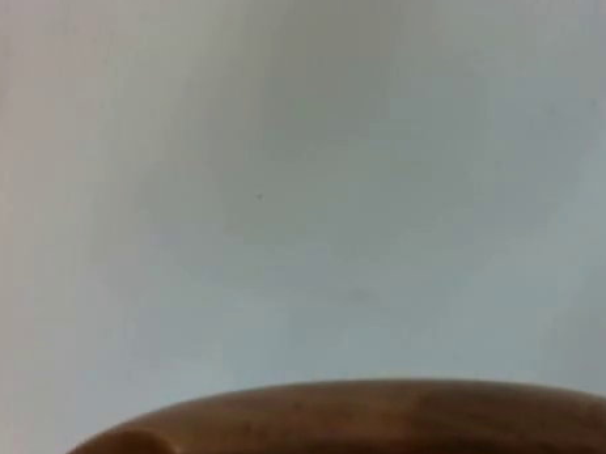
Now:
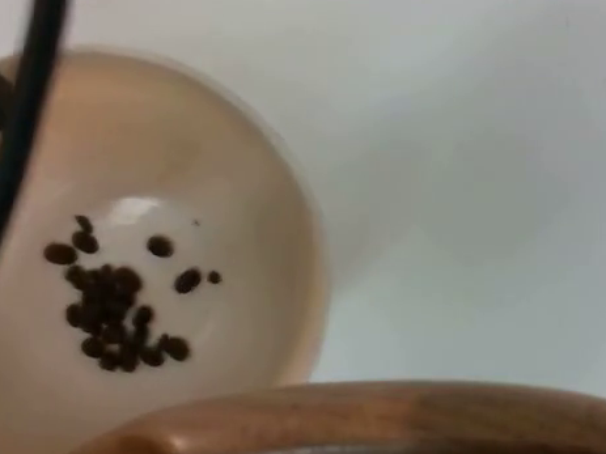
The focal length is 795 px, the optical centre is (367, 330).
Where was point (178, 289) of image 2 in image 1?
out of view
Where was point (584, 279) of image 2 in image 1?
[275, 27]
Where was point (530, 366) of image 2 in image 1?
[255, 154]
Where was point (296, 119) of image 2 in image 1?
out of view
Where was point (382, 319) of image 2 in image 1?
[56, 161]
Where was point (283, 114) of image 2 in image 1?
out of view
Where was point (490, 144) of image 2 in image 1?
out of view
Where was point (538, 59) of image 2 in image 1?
out of view
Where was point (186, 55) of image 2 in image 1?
out of view
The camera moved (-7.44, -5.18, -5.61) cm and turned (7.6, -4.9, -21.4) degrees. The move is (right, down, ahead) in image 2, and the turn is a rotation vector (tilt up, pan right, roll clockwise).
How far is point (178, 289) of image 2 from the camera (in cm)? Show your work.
In image 1: out of view, so can't triangulate
Depth ≈ 36.0 cm
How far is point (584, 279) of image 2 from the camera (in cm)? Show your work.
In image 1: (275, 27)
Lens distortion: small
With the camera's turn undone = (275, 27) rotated by (-7.6, 4.9, 21.4) degrees = (437, 141)
Parallax in x = 437 − 584 = -147 px
Pixels from centre = 437 − 367 = 70 px
Depth = (focal length × move right − pixels from centre × move ahead) / parallax = (795 × (-7.44) − 70 × (-5.61)) / (-147) = (-5914.8 − (-392.7)) / (-147) = -5522.1 / (-147) = 37.6 cm
